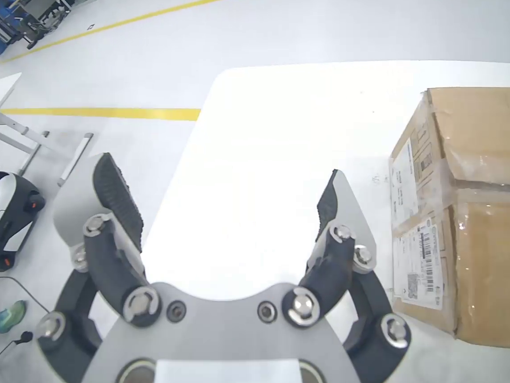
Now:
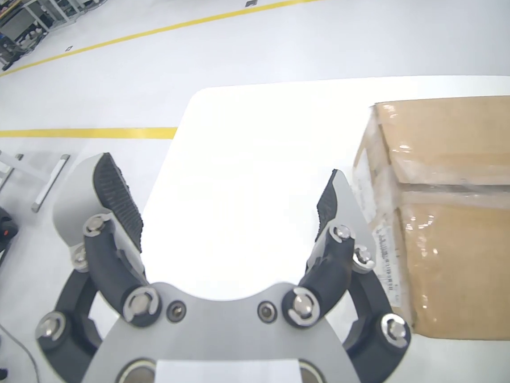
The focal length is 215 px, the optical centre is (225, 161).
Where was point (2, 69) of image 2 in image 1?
[27, 47]
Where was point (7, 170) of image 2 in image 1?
[34, 146]
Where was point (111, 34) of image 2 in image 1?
[132, 11]
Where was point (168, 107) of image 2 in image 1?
[188, 88]
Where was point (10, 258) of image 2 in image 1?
[37, 229]
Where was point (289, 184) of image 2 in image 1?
[319, 173]
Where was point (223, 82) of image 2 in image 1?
[245, 62]
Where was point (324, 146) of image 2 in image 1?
[359, 134]
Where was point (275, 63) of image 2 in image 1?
[302, 42]
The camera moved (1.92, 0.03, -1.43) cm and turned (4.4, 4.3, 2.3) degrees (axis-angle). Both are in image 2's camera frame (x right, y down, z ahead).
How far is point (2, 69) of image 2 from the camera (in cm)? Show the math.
Match in image 1: (27, 47)
Lens distortion: too large to triangulate
Depth ≈ 388.2 cm
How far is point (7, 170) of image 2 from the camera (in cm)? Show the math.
Match in image 1: (34, 146)
Lens distortion: too large to triangulate
Depth ≈ 195.4 cm
